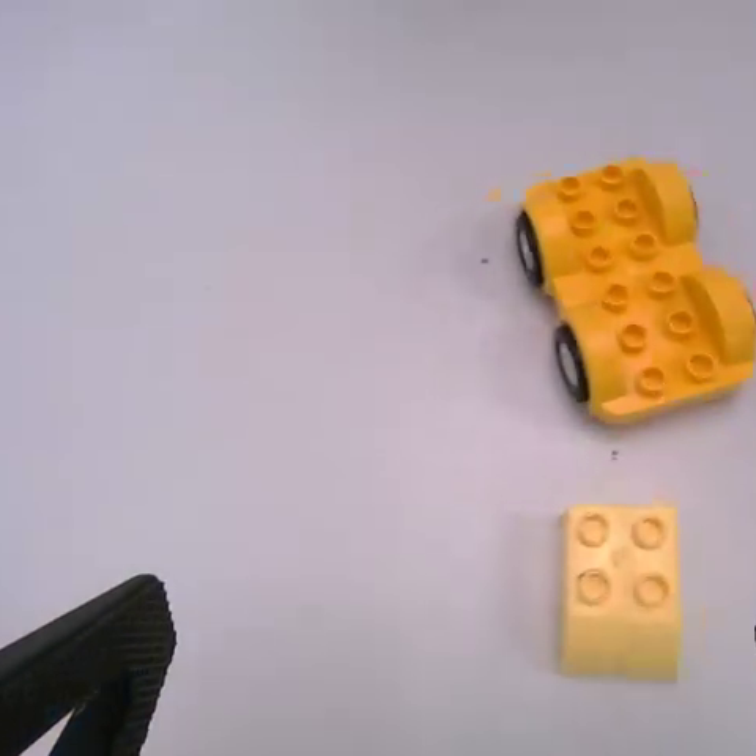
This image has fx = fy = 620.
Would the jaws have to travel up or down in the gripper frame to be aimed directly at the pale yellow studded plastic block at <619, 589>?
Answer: down
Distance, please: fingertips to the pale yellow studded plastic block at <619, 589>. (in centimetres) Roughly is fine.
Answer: 9 cm
